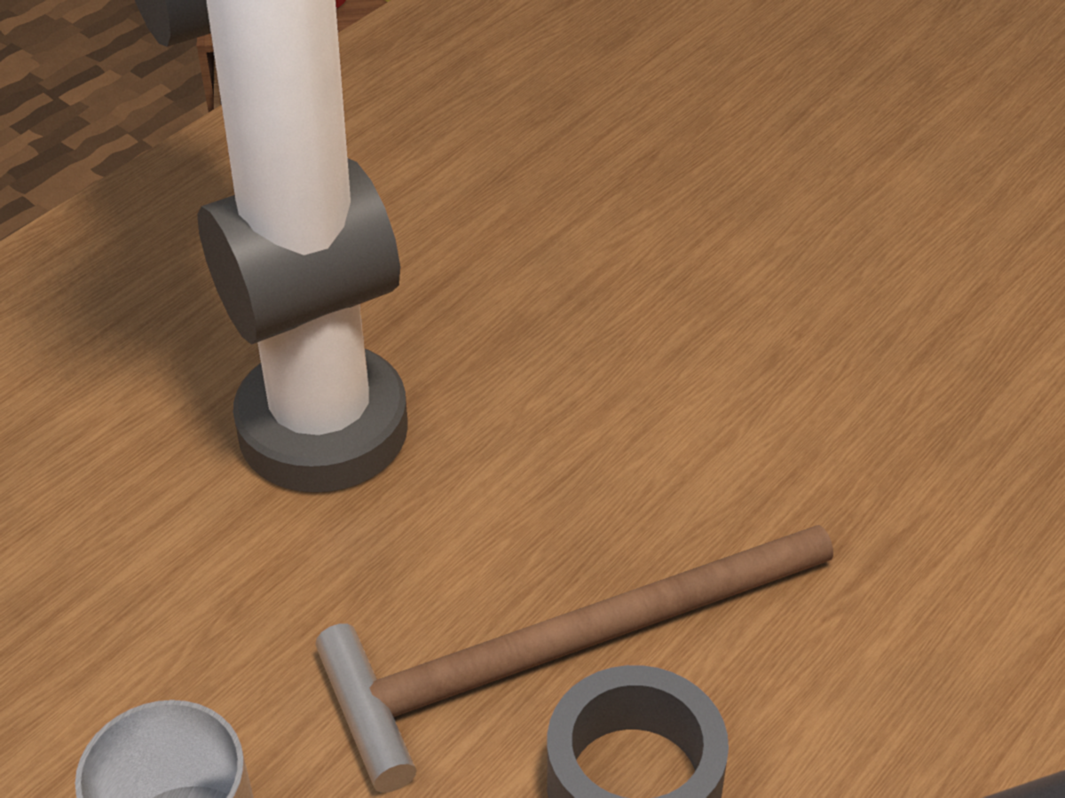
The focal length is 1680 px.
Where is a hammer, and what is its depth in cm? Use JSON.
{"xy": [534, 645], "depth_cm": 104.1}
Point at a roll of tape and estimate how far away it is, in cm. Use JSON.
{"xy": [640, 710], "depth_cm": 101.0}
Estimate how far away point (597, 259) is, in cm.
132.6
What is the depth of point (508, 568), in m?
1.11
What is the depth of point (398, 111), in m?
1.46
